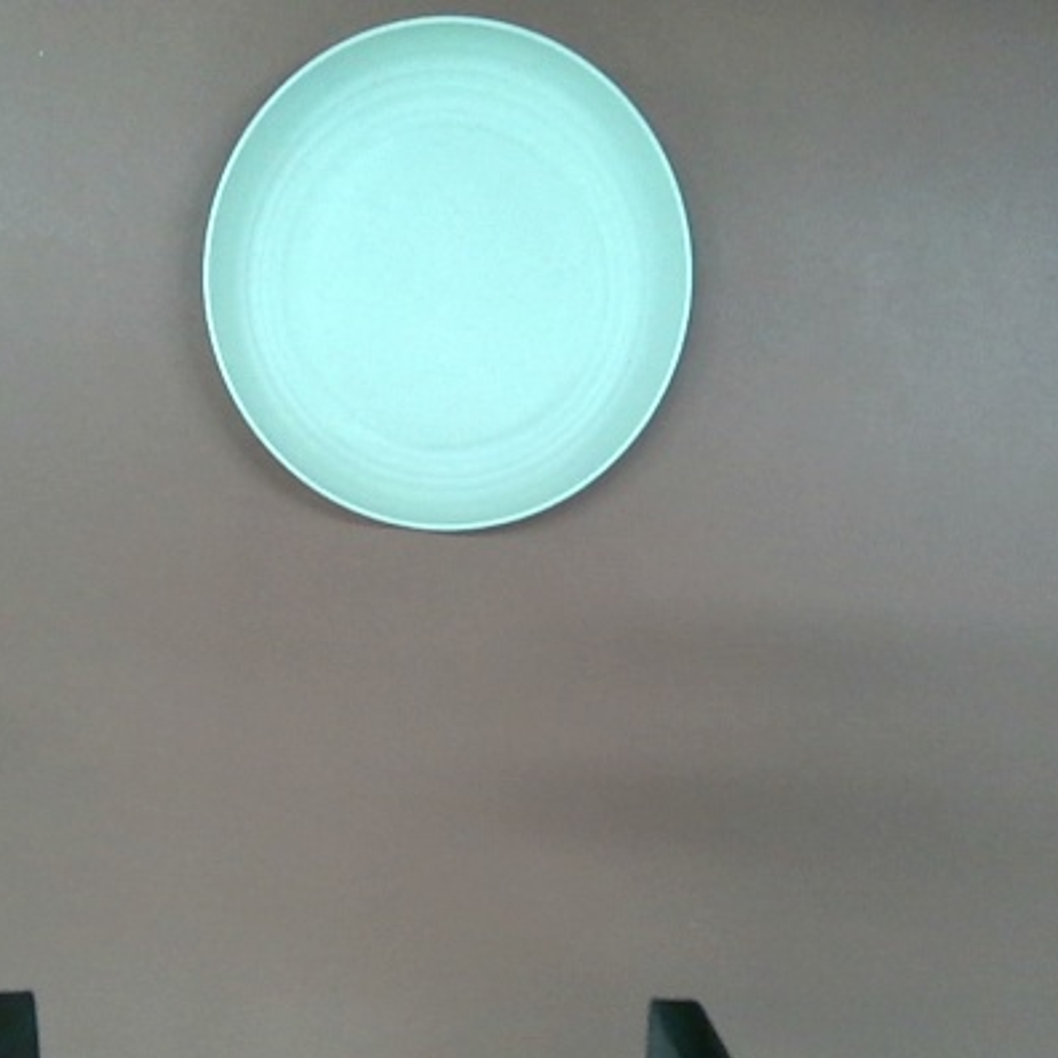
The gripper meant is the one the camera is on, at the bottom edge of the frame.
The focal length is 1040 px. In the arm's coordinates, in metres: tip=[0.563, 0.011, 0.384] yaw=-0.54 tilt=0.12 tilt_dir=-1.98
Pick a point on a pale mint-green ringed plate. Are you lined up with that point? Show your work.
Pale mint-green ringed plate: at (452, 247)
Going straight down, the gripper lands at: (380, 591)
Gap right in the picture ~ 0.038 m
Gap up in the picture ~ 0.166 m
Picture right, in the arm's axes = (cos(yaw), sin(yaw)) = (cos(-0.54), sin(-0.54)) = (0.858, -0.514)
Picture up, in the arm's axes = (-sin(yaw), cos(yaw)) = (0.514, 0.858)
Move = gap right * picture right + gap up * picture up = 0.038 * (0.858, -0.514) + 0.166 * (0.514, 0.858) = (0.118, 0.123) m
Goal = tip + move = (0.563, 0.011) + (0.118, 0.123) = (0.681, 0.134) m
Length of the move = sqrt(0.118**2 + 0.123**2) = 0.170 m
Lined up (within 0.02 m)? 0.170 >= 0.02, so no
